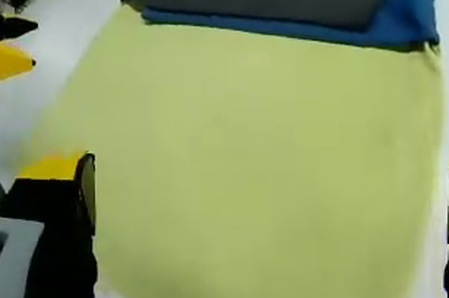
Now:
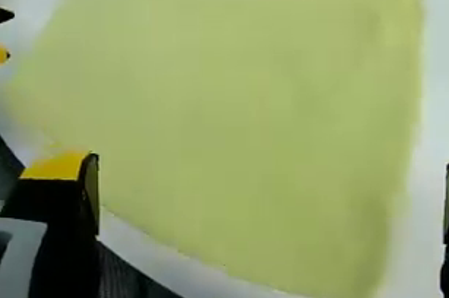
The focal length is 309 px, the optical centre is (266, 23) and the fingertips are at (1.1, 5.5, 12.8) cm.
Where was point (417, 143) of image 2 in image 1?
[424, 256]
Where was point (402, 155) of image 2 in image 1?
[410, 269]
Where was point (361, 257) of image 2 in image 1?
out of view
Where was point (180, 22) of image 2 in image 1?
[190, 121]
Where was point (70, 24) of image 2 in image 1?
[79, 99]
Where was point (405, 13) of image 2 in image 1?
[424, 130]
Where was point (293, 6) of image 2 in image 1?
[307, 115]
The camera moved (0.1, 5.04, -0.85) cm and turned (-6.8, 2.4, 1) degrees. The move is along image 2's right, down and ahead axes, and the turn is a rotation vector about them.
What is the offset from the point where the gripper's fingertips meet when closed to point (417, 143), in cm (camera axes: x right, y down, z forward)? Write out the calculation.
In image 1: (424, 256)
Lens distortion: too large to triangulate
Estimated depth ≈ 13.9 cm
Right of the camera ≈ 7.9 cm
Down from the camera ≈ 6.3 cm
From the fingertips = (right, down, depth) − fingertips = (7.9, 6.3, 13.9) − (1.1, 5.5, 12.8) = (6.8, 0.8, 1.1) cm
Between the fingers? no
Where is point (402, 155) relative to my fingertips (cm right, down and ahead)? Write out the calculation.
In image 1: (410, 269)
Lens distortion: too large to triangulate
Estimated depth ≈ 13.7 cm
Right of the camera ≈ 7.0 cm
Down from the camera ≈ 6.8 cm
From the fingertips = (right, down, depth) − fingertips = (7.0, 6.8, 13.7) − (1.1, 5.5, 12.8) = (5.9, 1.3, 0.9) cm
Between the fingers? no
